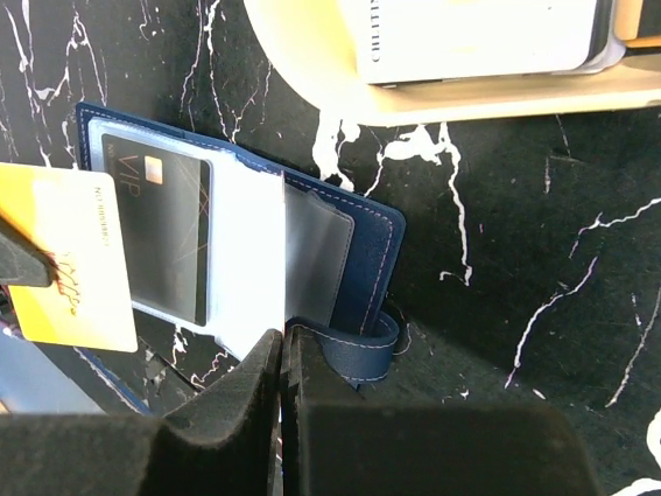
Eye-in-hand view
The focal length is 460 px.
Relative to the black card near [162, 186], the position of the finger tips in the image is lower.
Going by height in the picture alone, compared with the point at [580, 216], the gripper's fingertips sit lower.
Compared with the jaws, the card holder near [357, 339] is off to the right.
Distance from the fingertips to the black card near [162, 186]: 9.4 cm.
